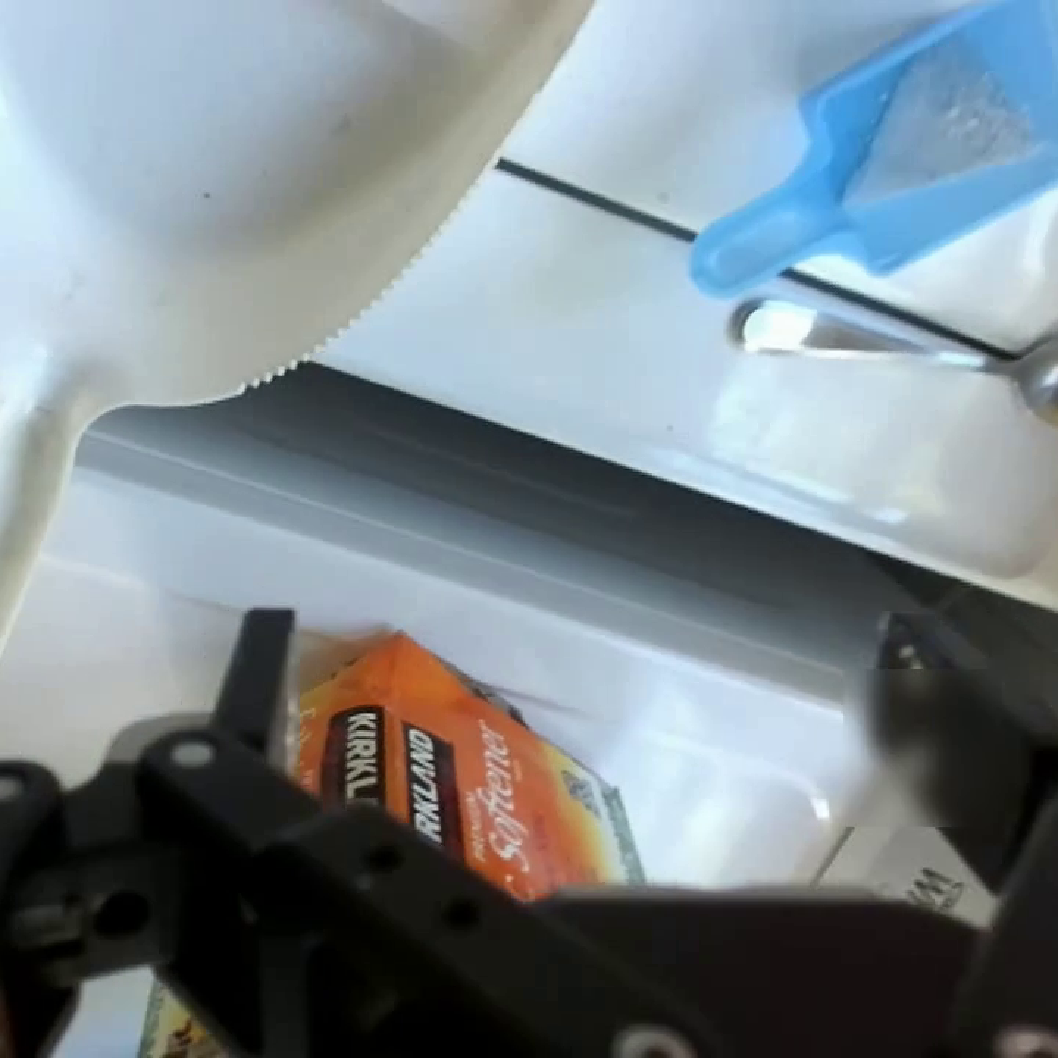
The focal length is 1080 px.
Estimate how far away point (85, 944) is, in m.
0.113
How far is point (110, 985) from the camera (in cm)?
48.9
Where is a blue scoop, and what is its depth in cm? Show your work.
Position in the image: (954, 122)
Edges: (845, 72), (934, 248)
Apparent size = sqrt((934 - 845)^2 + (248 - 72)^2) = 197 px
Actual size: about 6.4 cm
Distance = focal length * actual size / apparent size = 1080 * 6.4 / 197 = 35.1 cm
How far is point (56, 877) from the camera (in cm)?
10.7
